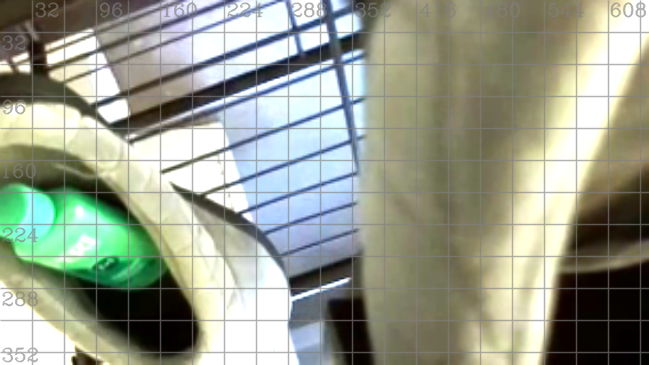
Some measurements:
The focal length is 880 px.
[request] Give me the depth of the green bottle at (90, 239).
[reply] about 360 millimeters
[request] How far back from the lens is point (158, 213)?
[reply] about 364 millimeters
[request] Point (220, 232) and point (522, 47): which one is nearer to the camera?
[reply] point (522, 47)
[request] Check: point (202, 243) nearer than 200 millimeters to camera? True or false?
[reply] false
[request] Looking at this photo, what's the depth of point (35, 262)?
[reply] about 374 millimeters
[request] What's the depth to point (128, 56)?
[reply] about 765 millimeters
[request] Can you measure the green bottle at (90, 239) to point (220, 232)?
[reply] about 77 millimeters
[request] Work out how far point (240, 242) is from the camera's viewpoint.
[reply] about 437 millimeters
